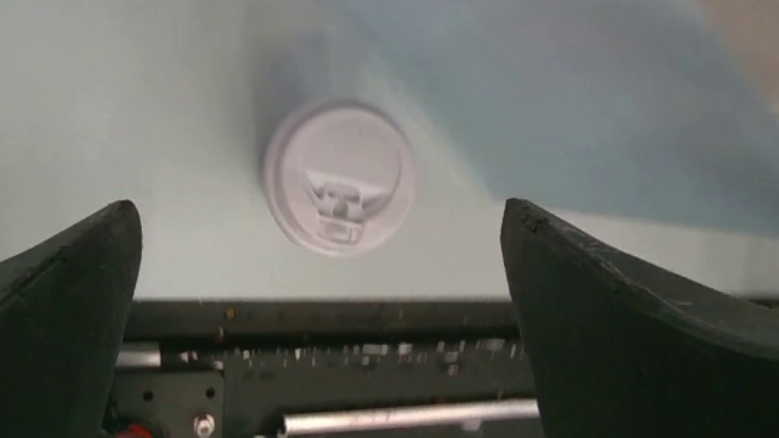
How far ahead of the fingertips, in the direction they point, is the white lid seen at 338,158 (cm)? 12.9 centimeters along the approach axis.
